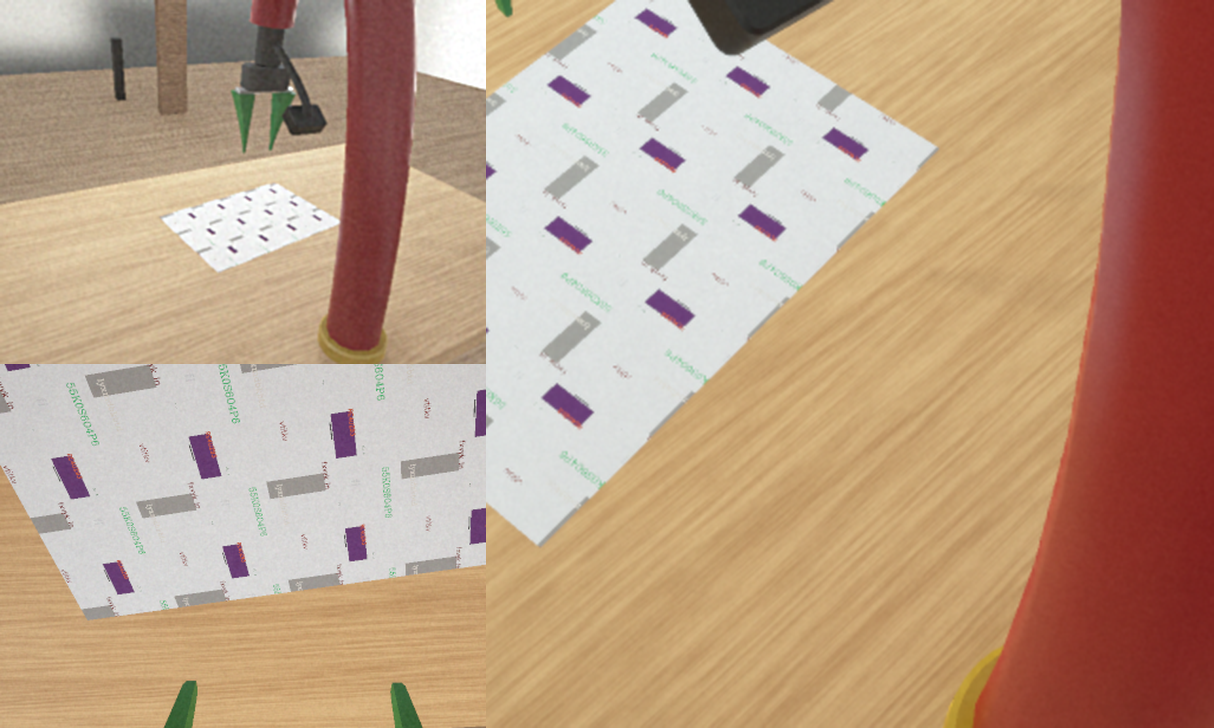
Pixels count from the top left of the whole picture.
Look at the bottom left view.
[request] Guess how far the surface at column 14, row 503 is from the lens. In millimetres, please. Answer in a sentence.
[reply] The depth of the surface at column 14, row 503 is 284 millimetres.
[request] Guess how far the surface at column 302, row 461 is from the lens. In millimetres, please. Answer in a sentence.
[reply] The depth of the surface at column 302, row 461 is 259 millimetres.
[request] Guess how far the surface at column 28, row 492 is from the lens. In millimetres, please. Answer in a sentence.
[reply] The depth of the surface at column 28, row 492 is 279 millimetres.
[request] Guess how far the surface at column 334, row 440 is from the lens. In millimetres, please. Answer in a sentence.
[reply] The depth of the surface at column 334, row 440 is 251 millimetres.
